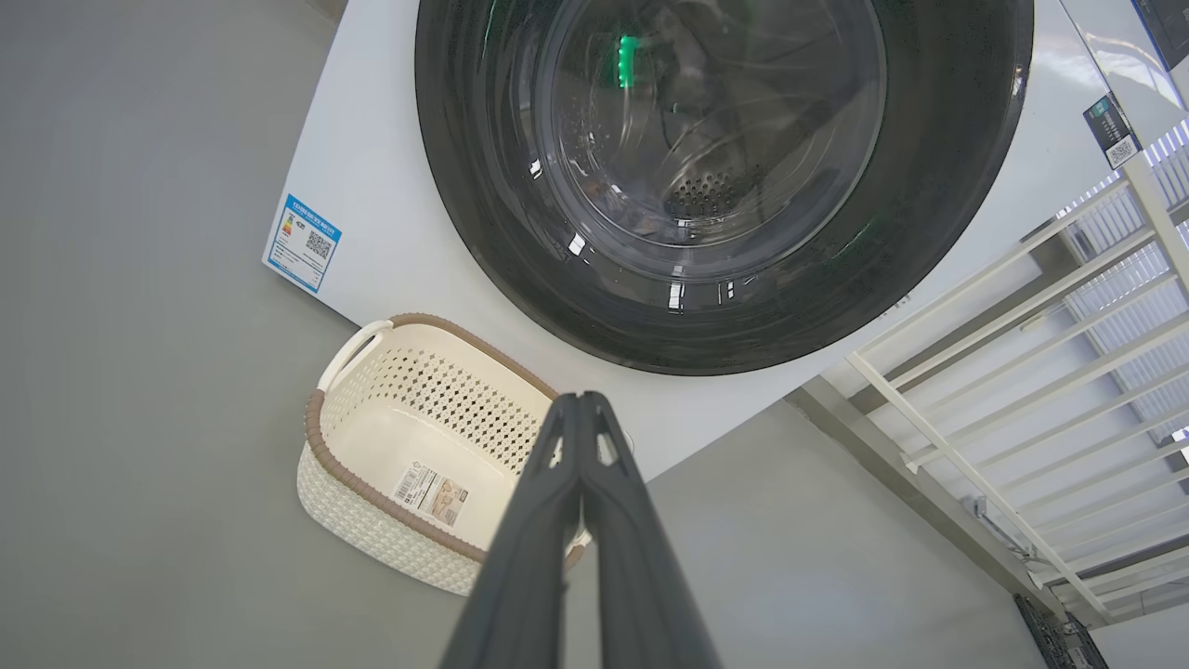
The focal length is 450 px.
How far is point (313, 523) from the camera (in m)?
0.408
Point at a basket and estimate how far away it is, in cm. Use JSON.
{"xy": [427, 407], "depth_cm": 54.6}
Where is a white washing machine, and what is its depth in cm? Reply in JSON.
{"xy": [658, 184], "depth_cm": 43.0}
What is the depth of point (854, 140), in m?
0.364
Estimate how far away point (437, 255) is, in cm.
47.6
